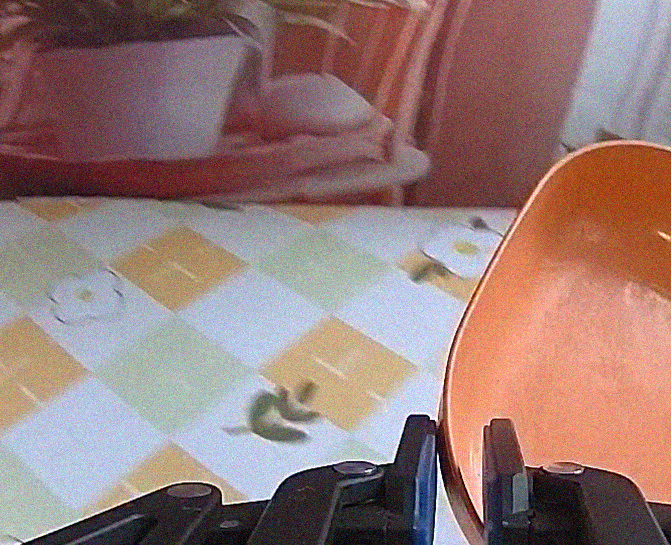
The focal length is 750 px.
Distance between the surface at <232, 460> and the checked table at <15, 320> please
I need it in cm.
14.3
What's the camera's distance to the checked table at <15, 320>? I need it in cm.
37.4
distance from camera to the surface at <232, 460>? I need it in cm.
32.7
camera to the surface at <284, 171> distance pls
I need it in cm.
55.9
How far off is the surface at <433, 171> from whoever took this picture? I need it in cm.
60.4
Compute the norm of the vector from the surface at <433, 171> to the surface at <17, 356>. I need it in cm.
36.6
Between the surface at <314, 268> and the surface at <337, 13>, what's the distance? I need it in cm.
18.2
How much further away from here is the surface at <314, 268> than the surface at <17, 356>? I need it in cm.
7.3
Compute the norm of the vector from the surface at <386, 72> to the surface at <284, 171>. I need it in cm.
10.5
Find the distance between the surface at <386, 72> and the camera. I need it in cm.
53.5
